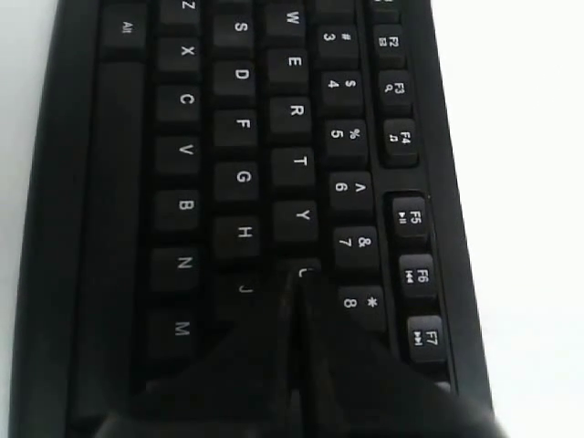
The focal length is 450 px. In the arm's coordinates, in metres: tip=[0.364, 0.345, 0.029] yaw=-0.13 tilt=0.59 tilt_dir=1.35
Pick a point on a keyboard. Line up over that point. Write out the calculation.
Keyboard: pixel (228, 143)
Going straight down, the gripper lands at: (291, 324)
Error right in the picture ≈ -0.023 m
Error up in the picture ≈ 0.059 m
Picture right, in the arm's axes = (cos(yaw), sin(yaw)) = (cos(-0.13), sin(-0.13)) = (0.992, -0.130)
Picture up, in the arm's axes = (-sin(yaw), cos(yaw)) = (0.130, 0.992)
Move = error right · picture right + error up · picture up = -0.023 · (0.992, -0.130) + 0.059 · (0.130, 0.992) = (-0.015, 0.062) m
Target = tip + move = (0.364, 0.345) + (-0.015, 0.062) = (0.349, 0.407) m
Length of the move = √((-0.015)² + 0.062²) = 0.064 m
Already lined up (within 0.02 m)? 0.064 ≥ 0.02, so no
